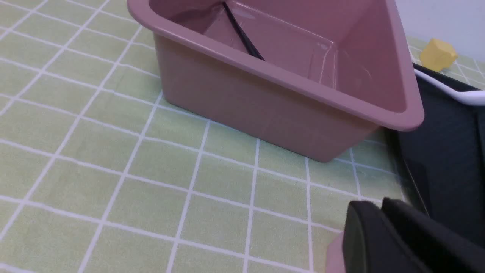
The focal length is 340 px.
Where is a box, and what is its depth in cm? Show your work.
Location: (265, 102)
Endpoints: (161, 80), (416, 80)
Size in pixels = 416 − 161 = 255 px
True size ≈ 21.0 cm
Distance from the camera = focal length × true size ÷ size in pixels = 340 × 21.0 ÷ 255 = 28.0 cm
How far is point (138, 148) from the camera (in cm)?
26.1
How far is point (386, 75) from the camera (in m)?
0.310
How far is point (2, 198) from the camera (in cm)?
20.7
